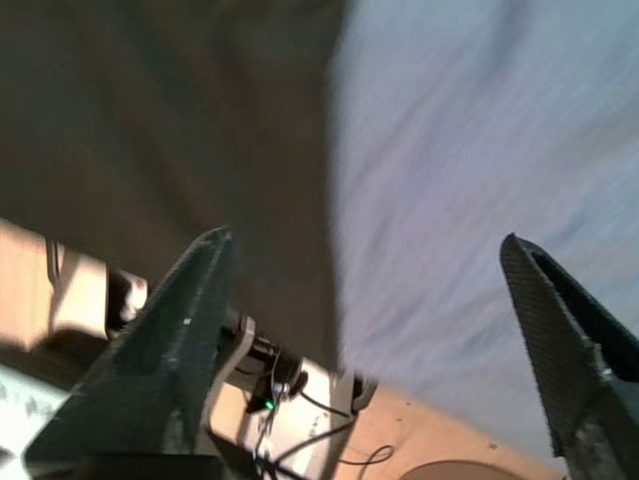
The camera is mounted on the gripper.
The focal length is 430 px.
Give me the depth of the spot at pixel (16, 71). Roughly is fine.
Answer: 16 cm
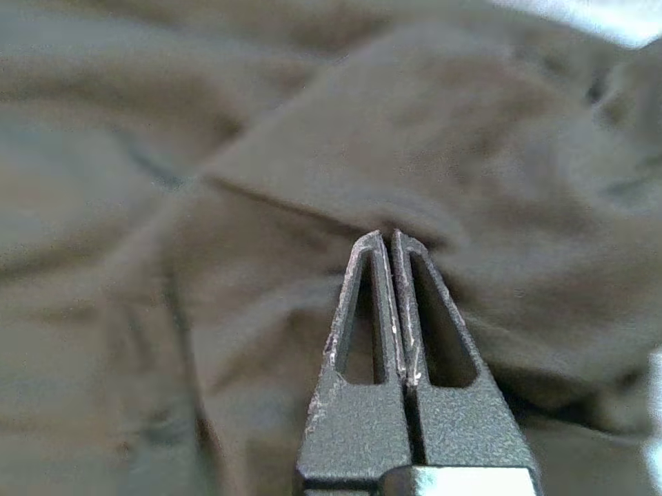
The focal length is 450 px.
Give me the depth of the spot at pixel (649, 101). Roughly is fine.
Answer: 11 cm
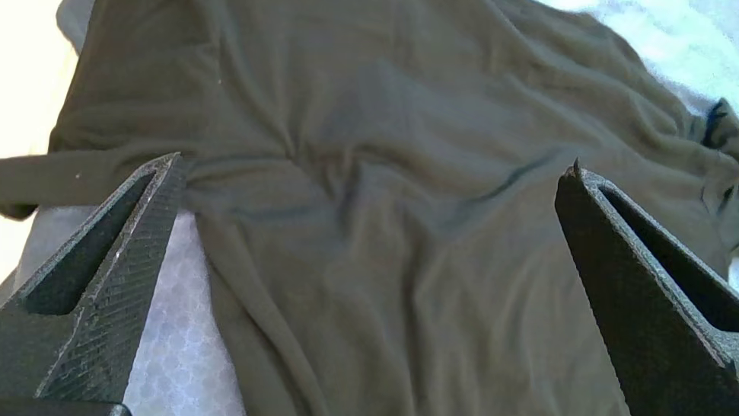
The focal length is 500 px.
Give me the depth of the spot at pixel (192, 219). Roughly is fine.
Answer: 23 cm
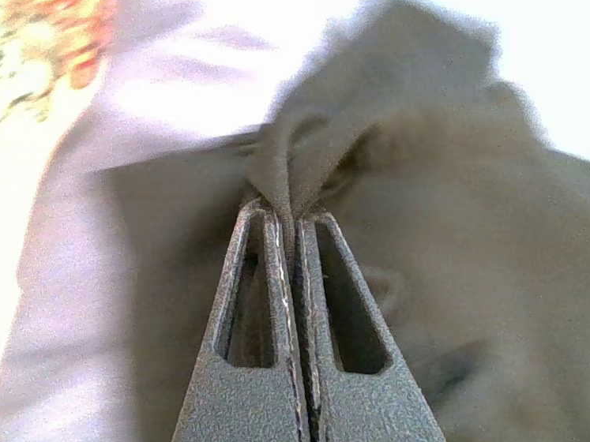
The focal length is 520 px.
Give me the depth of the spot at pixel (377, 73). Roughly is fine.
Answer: 19 cm
